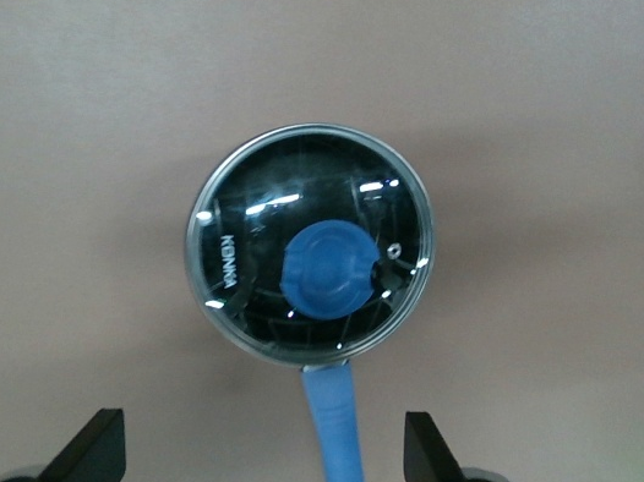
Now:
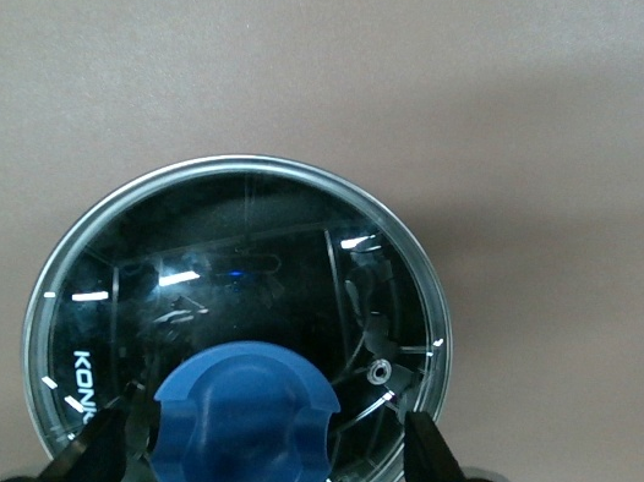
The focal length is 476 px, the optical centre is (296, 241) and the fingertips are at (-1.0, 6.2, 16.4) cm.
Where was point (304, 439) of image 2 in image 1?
[360, 269]
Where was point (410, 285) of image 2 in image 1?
[409, 206]
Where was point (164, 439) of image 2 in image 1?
[290, 271]
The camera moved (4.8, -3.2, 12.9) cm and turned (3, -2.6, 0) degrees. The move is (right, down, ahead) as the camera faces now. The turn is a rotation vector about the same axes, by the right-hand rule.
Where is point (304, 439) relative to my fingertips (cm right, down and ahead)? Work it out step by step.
In image 1: (360, 269)
Lens distortion: small
With the camera's turn undone = (360, 269) rotated by (-3, 2.6, 0) degrees = (382, 294)
Parallax in y = 294 - 439 = -145 px
Pixels from centre = 294 - 241 = 53 px
Depth = (focal length * move down - pixels from centre * move ahead) / parallax = (476 * (-3.2) - 53 * 12.9) / (-145) = (-1523.2 - 683.7) / (-145) = -2206.9 / (-145) = 15.2 cm
Right of the camera = (x - centre x) * depth / focal length = (304 - 296) * 15.2 / 476 = 0.3 cm
Down from the camera = (y - centre y) * depth / focal length = (439 - 241) * 15.2 / 476 = 6.3 cm
Offset = (right, down, depth) - fingertips = (0.3, 6.3, 15.2) - (-1.0, 6.2, 16.4) = (1.3, 0.1, -1.2) cm
If I closed now, would that point be between the fingertips? yes
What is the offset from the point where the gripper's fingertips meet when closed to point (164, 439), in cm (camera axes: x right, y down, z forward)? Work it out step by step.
In image 1: (290, 271)
Lens distortion: small
With the camera's turn undone = (290, 271) rotated by (-3, 2.6, 0) degrees = (312, 296)
Parallax in x = 312 - 164 = 148 px
Pixels from centre = 312 - 296 = 16 px
Depth = (focal length * move right - pixels from centre * move ahead) / parallax = (476 * 4.8 - 16 * 12.9) / 148 = (2284.8 - 206.4) / 148 = 2078.4 / 148 = 14.0 cm
Right of the camera = (x - centre x) * depth / focal length = (164 - 296) * 14.0 / 476 = -3.9 cm
Down from the camera = (y - centre y) * depth / focal length = (439 - 241) * 14.0 / 476 = 5.8 cm
Offset = (right, down, depth) - fingertips = (-3.9, 5.8, 14.0) - (-1.0, 6.2, 16.4) = (-2.9, -0.4, -2.4) cm
If I closed now, would that point be between the fingertips? maybe
